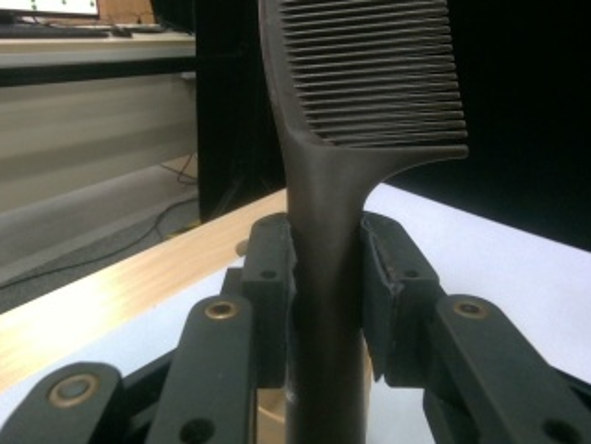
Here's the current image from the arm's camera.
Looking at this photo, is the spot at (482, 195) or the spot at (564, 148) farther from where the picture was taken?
The more distant is the spot at (482, 195).
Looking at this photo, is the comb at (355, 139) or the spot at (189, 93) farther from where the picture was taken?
The more distant is the spot at (189, 93).
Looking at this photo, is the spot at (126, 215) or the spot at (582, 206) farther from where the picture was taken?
The more distant is the spot at (126, 215).
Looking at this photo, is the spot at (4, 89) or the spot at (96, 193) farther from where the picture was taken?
The more distant is the spot at (96, 193).
